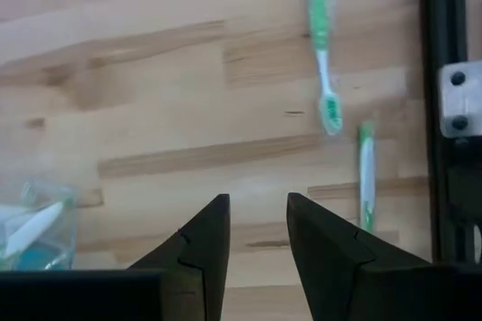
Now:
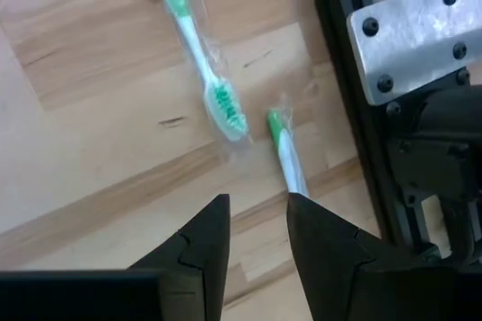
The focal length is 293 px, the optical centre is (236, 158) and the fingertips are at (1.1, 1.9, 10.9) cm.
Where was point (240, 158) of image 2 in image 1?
[331, 148]
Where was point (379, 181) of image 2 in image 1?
[438, 200]
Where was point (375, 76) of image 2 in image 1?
[452, 115]
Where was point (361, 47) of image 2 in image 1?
[445, 91]
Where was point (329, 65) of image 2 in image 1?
[422, 102]
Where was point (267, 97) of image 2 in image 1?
[364, 112]
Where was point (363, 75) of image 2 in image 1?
[442, 113]
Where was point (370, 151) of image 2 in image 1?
[437, 174]
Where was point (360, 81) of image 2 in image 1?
[438, 116]
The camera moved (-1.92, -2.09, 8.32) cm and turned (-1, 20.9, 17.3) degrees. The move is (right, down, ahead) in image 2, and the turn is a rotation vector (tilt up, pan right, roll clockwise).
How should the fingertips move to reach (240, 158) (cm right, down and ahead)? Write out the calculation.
Match in image 1: (331, 148)
Lens distortion: small
With the camera's turn undone = (331, 148) rotated by (1, -20.9, -17.3) degrees = (215, 133)
Shift in x = 215 - 240 = -25 px
Pixels from centre = 215 - 236 = -21 px
Depth = (focal length * move right - pixels from centre * move ahead) / shift = (293 * (-1.92) - (-21) * 8.32) / (-25) = (-562.56 - (-174.72)) / (-25) = -387.84 / (-25) = 15.5 cm
Right of the camera = (x - centre x) * depth / focal length = (240 - 236) * 15.5 / 293 = 0.2 cm
Down from the camera = (y - centre y) * depth / focal length = (158 - 158) * 15.5 / 293 = 0.0 cm
From the fingertips = (right, down, depth) - fingertips = (0.2, 0.0, 15.5) - (1.1, 1.9, 10.9) = (-0.9, -1.9, 4.6) cm
Is that point where the fingertips would close? no
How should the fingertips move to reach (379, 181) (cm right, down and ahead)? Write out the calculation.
Match in image 1: (438, 200)
Lens distortion: small
With the camera's turn undone = (438, 200) rotated by (1, -20.9, -17.3) degrees = (310, 151)
Shift in x = 310 - 379 = -69 px
Pixels from centre = 310 - 236 = 74 px
Depth = (focal length * move right - pixels from centre * move ahead) / shift = (293 * (-1.92) - 74 * 8.32) / (-69) = (-562.56 - 615.68) / (-69) = -1178.24 / (-69) = 17.1 cm
Right of the camera = (x - centre x) * depth / focal length = (379 - 236) * 17.1 / 293 = 8.3 cm
Down from the camera = (y - centre y) * depth / focal length = (181 - 158) * 17.1 / 293 = 1.3 cm
From the fingertips = (right, down, depth) - fingertips = (8.3, 1.3, 17.1) - (1.1, 1.9, 10.9) = (7.2, -0.6, 6.2) cm
Is that point where the fingertips would close? no
